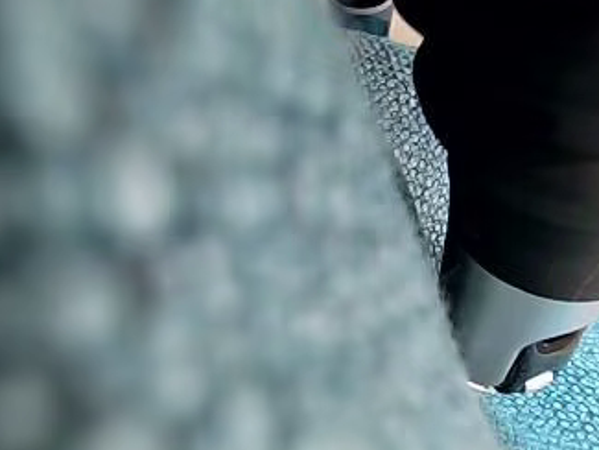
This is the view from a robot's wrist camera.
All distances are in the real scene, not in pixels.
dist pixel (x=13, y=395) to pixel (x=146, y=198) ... 1.9 cm
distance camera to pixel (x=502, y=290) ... 7.9 cm
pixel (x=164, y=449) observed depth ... 4.6 cm
